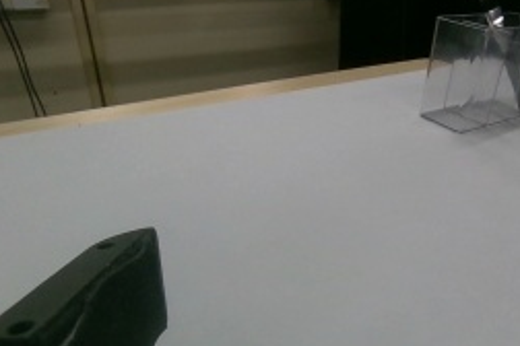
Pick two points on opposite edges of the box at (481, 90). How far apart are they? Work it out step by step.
Actual size ~ 9.8 cm
Edge pixels: (474, 128), (495, 27)
Apparent size = sqrt((495 - 474)**2 + (128 - 27)**2) = 103 px
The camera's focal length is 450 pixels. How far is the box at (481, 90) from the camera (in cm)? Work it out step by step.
Depth = focal length * actual size / apparent size = 450 * 9.8 / 103 = 42.8 cm
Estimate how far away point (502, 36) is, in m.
0.408
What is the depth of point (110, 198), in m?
0.307
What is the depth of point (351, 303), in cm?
24.0
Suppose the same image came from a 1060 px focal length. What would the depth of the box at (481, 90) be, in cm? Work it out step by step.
Depth = focal length * actual size / apparent size = 1060 * 9.8 / 103 = 100.9 cm
